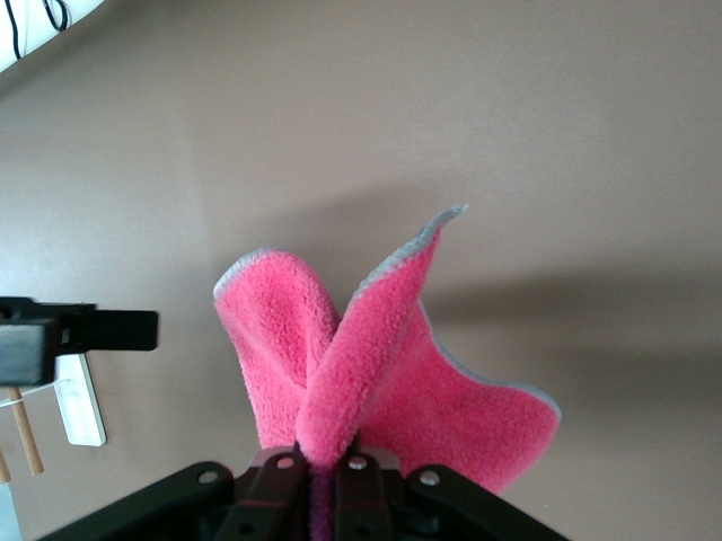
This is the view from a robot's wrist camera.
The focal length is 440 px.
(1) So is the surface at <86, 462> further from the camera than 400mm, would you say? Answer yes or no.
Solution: yes
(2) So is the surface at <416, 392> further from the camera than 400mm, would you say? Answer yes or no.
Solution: no
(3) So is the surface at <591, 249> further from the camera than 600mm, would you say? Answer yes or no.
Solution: no
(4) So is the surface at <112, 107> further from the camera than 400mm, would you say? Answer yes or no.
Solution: yes
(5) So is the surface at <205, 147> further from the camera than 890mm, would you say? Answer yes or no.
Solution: no
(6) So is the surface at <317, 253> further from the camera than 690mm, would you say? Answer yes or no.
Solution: no
